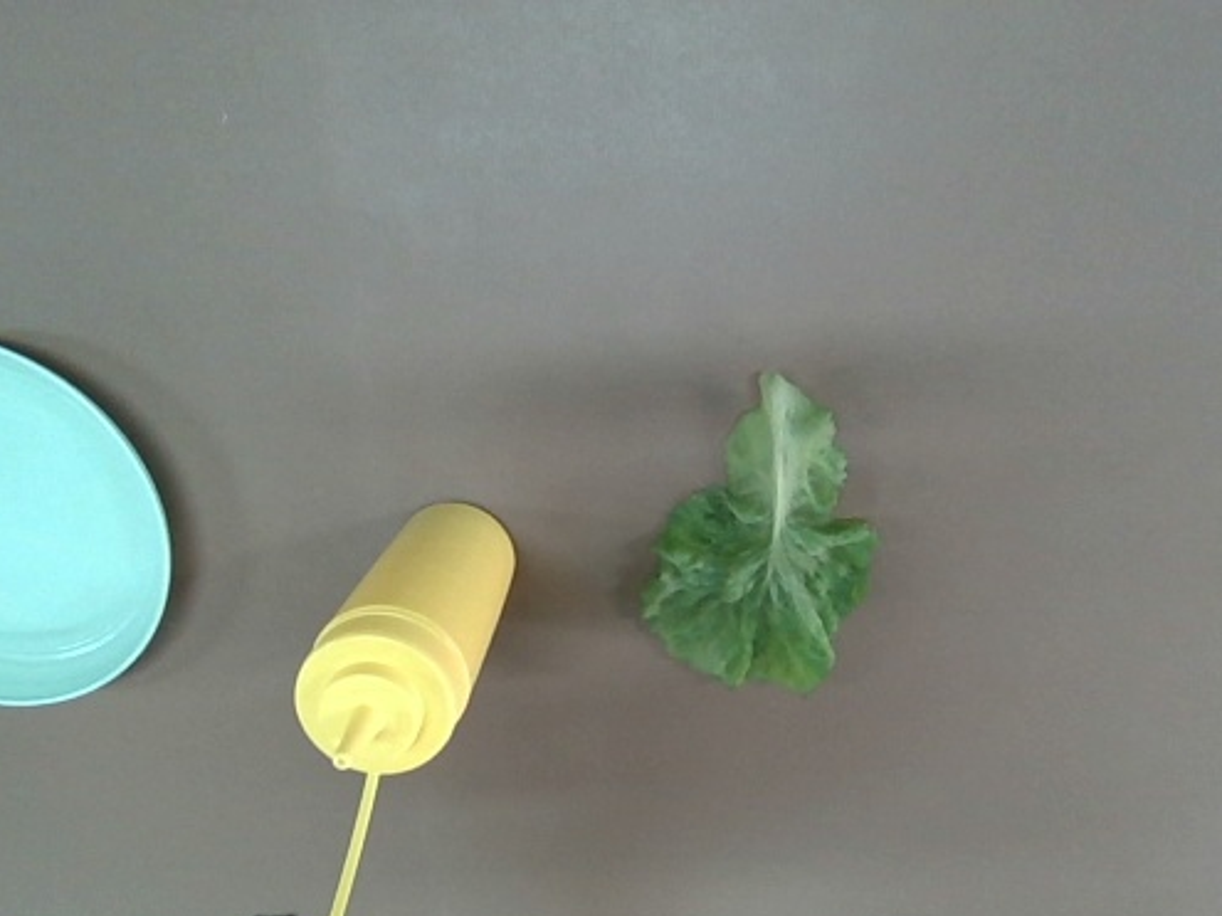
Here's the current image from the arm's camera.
Question: With the camera held level facing north, which way from centre lies the yellow squeeze bottle at (388, 672), west or east?
Answer: West

Question: Should a gripper that must stay clear of the leaf avoid moving left from the yellow squeeze bottle at (388, 672), as seen by the camera?
Answer: No

